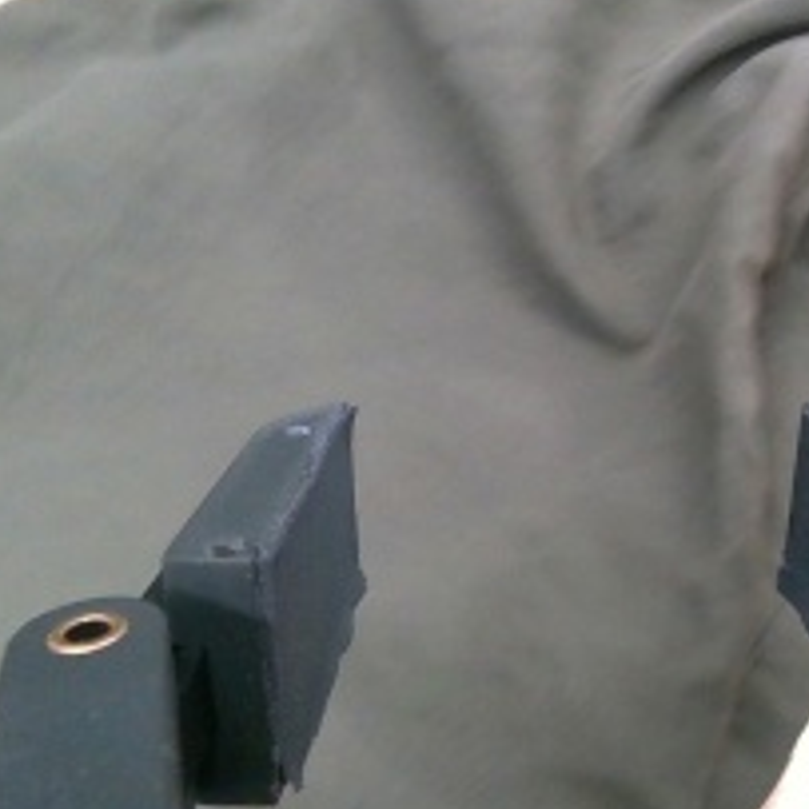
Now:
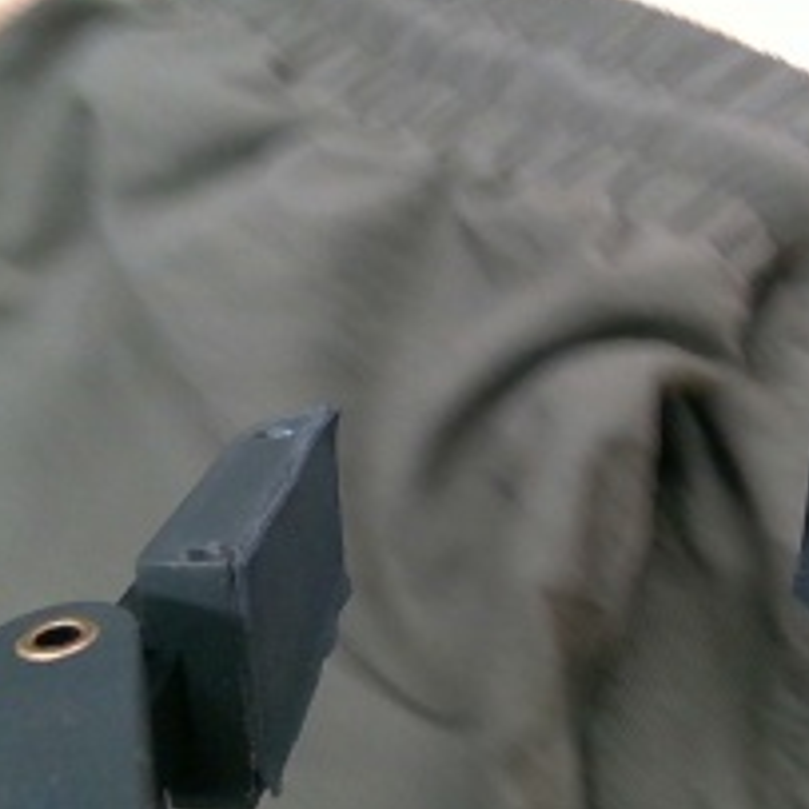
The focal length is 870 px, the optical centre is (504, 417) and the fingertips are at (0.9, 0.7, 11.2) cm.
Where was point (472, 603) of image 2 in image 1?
[660, 249]
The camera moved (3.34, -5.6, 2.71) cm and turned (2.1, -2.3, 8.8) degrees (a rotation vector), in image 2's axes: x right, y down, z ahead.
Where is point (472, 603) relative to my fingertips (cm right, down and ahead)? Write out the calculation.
Match in image 1: (660, 249)
Lens distortion: small
With the camera's turn undone = (660, 249) rotated by (-2.1, 2.3, -8.8) degrees = (670, 256)
Shift in y = 256 - 603 = -347 px
Pixels from centre = 256 - 417 = -161 px
Depth = (focal length * move down - pixels from centre * move ahead) / shift = (870 * (-5.6) - (-161) * 2.71) / (-347) = (-4872 - (-436.31)) / (-347) = -4435.69 / (-347) = 12.8 cm
Right of the camera = (x - centre x) * depth / focal length = (472 - 504) * 12.8 / 870 = -0.5 cm
Down from the camera = (y - centre y) * depth / focal length = (603 - 417) * 12.8 / 870 = 2.7 cm
From the fingertips = (right, down, depth) - fingertips = (-0.5, 2.7, 12.8) - (0.9, 0.7, 11.2) = (-1.4, 2.0, 1.6) cm
Would the fingertips close on that exact spot? no
